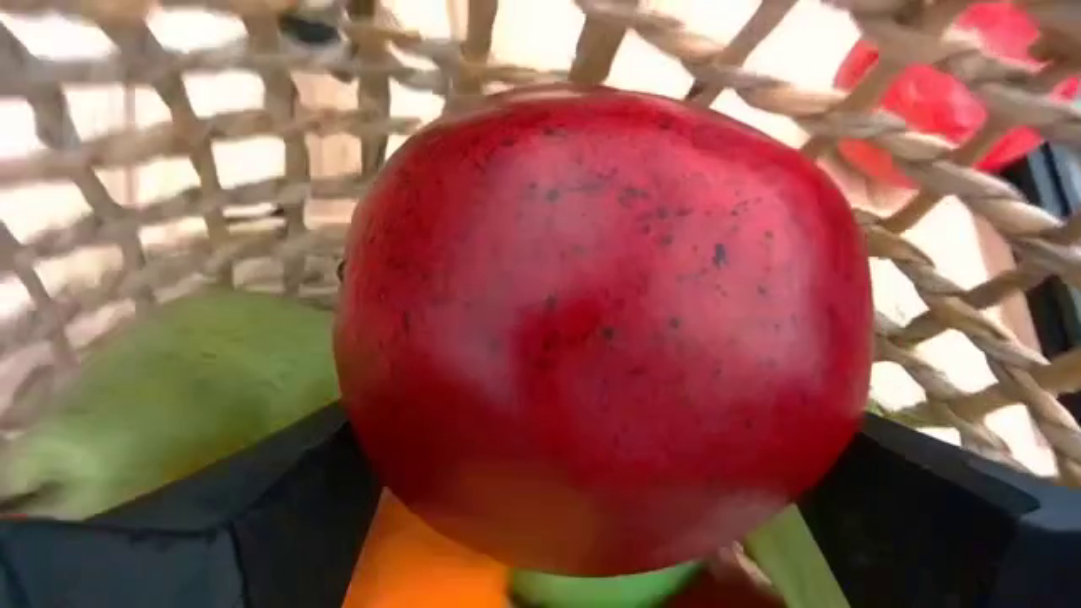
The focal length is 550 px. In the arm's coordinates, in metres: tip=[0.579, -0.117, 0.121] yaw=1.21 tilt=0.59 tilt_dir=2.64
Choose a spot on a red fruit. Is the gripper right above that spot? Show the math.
Red fruit: at (602, 335)
Going straight down, the gripper lands at: (589, 400)
Offset right in the picture ≈ -0.007 m, after correcting for the viewing angle (in raw pixels, the point is right of the landing spot)
Offset up in the picture ≈ 0.005 m
Picture right, in the arm's axes = (cos(yaw), sin(yaw)) = (cos(1.21), sin(1.21)) = (0.353, 0.936)
Picture up, in the arm's axes = (-sin(yaw), cos(yaw)) = (-0.936, 0.353)
Move = offset right × picture right + offset up × picture up = -0.007 × (0.353, 0.936) + 0.005 × (-0.936, 0.353) = (-0.007, -0.005) m
Target = tip + move = (0.579, -0.117) + (-0.007, -0.005) = (0.572, -0.122) m
Length of the move = √((-0.007)² + (-0.005)²) = 0.009 m
Lined up (within 0.02 m)? 0.009 < 0.02, so yes
